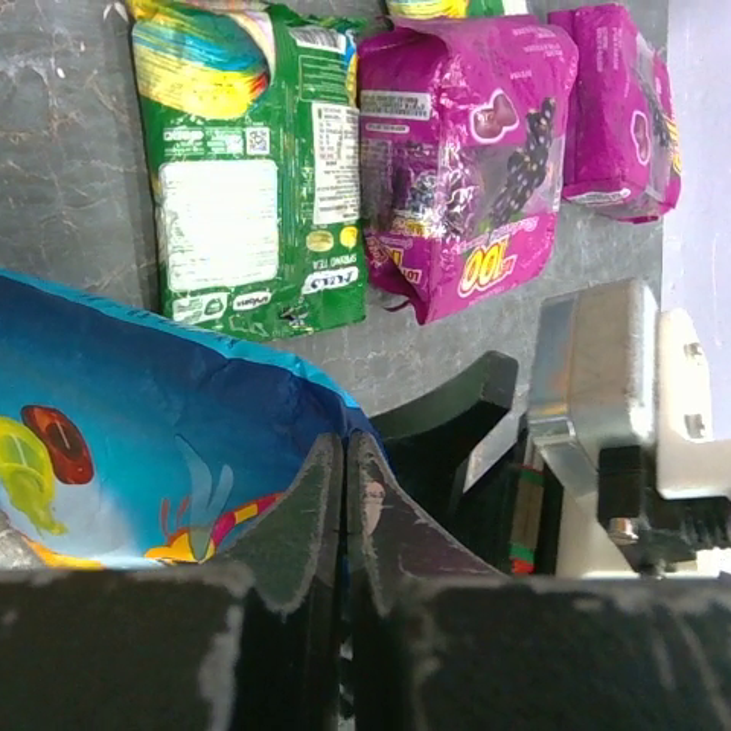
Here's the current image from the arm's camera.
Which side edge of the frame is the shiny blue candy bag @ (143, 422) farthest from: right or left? Right.
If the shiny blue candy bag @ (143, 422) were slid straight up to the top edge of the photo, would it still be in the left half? Yes.
